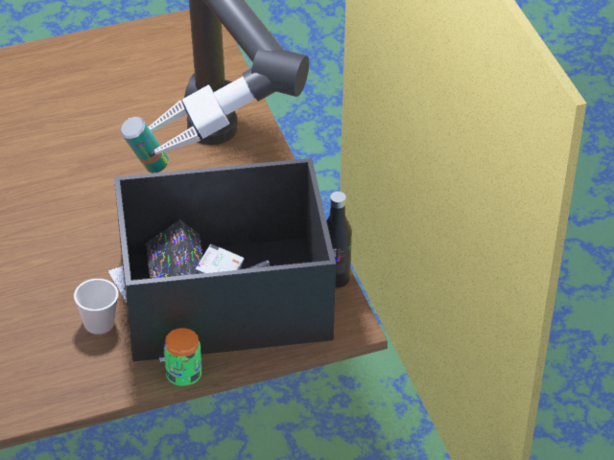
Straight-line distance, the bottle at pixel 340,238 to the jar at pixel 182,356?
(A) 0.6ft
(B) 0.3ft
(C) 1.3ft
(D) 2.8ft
C
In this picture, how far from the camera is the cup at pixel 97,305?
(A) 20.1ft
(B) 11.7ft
B
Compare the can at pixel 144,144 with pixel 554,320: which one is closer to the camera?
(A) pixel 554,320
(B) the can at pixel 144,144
B
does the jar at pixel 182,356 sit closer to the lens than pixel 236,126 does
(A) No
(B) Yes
B
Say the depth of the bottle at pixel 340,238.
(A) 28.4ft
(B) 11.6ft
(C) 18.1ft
B
